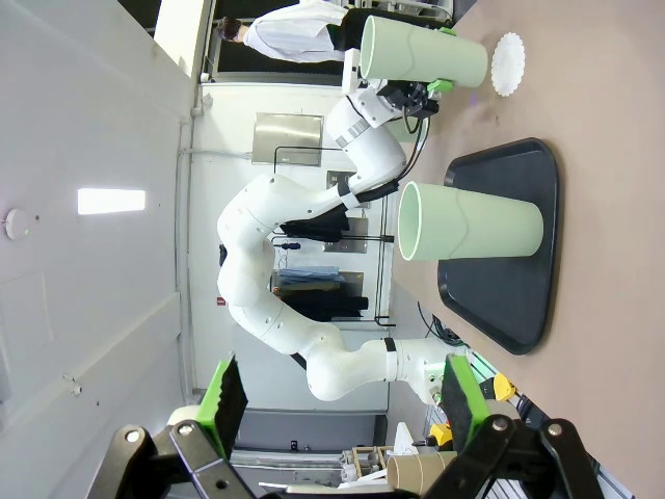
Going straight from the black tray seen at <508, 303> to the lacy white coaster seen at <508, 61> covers 0.34m.
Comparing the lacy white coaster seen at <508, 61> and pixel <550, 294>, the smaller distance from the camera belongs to pixel <550, 294>.
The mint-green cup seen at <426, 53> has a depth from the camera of 0.43m.
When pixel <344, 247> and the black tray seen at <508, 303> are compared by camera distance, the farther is pixel <344, 247>.
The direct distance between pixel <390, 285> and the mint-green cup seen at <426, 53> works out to 3.66m.
